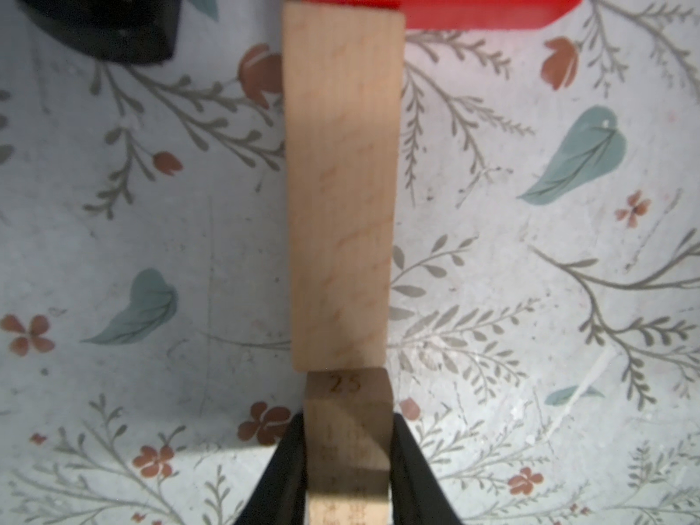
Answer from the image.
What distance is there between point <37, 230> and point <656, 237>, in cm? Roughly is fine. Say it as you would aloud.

eighteen centimetres

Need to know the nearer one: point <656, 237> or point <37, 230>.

point <37, 230>

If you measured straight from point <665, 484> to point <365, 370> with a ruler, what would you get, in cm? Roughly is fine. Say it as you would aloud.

fifteen centimetres

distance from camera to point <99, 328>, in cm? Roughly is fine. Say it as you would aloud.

eight centimetres

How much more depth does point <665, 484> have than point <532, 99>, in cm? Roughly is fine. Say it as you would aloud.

five centimetres

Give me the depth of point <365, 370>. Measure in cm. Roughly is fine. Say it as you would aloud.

eight centimetres

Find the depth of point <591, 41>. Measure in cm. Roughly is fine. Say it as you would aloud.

eight centimetres

